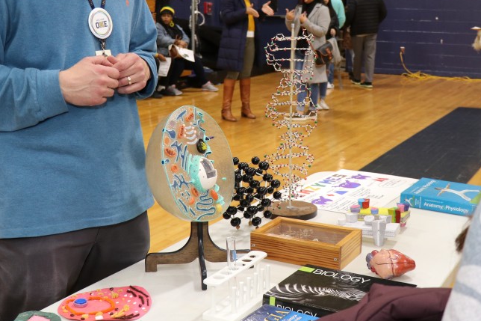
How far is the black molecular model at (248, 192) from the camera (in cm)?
204.7
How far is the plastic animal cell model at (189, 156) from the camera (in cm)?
169.0
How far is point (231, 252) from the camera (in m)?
1.713
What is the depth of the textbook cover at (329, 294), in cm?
151.7
